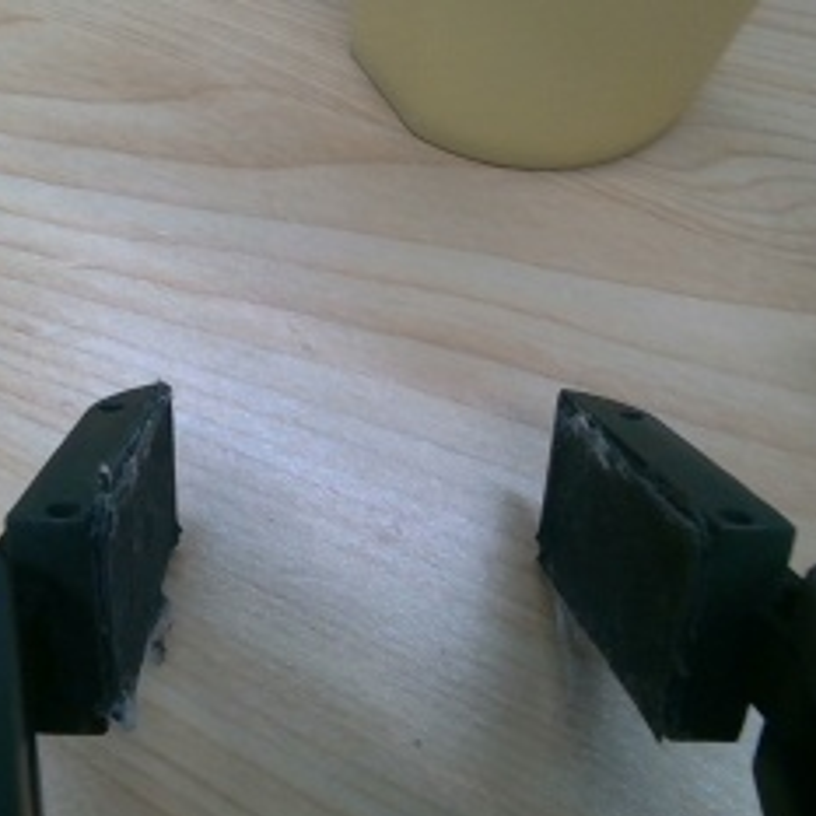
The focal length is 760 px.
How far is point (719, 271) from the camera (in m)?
0.13
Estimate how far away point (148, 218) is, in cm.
13.9
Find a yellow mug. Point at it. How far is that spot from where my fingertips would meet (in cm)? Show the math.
Where the fingertips would meet: pixel (360, 464), depth ≈ 11.2 cm
Yellow mug: pixel (534, 82), depth ≈ 12.7 cm
Ahead = object depth - fingertip depth = 12.7 - 11.2 = 1.5 cm
Right of the fingertips ≈ 3.0 cm
Down from the fingertips ≈ -6.3 cm
Distance = √(ahead² + right² + down²) = √(1.5² + 3.0² + (-6.3)²) = 7.1 cm
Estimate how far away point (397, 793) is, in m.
0.09
